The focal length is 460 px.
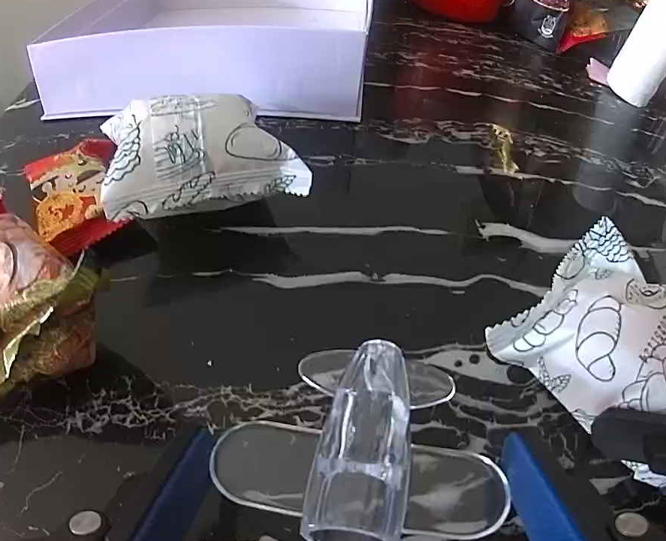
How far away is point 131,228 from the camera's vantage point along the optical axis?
8.05 inches

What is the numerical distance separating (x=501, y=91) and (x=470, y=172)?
0.130 metres

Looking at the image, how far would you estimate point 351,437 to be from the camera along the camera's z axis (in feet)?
0.323

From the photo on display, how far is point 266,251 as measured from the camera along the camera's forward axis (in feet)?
0.653

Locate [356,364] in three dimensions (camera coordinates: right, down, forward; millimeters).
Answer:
(6, 25, 120)

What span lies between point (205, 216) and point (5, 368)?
11.6 cm

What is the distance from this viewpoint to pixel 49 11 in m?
0.568

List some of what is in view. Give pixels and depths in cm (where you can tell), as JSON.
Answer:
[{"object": "open white box", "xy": [203, 40], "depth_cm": 23.5}, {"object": "paper roll", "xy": [657, 40], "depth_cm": 30.7}, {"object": "clear plastic stand", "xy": [364, 446]}]

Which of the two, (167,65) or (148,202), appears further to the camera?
(167,65)

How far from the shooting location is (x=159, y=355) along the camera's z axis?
163 mm

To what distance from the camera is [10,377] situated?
0.409 ft

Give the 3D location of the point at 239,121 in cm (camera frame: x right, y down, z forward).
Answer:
(-3.9, -6.1, 17.9)

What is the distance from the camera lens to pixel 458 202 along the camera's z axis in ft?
0.752

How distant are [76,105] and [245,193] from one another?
17.8 centimetres

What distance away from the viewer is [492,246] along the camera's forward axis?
210mm

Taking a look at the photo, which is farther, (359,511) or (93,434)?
(93,434)

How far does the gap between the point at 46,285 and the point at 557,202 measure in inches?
9.71

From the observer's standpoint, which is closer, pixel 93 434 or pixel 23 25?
pixel 93 434
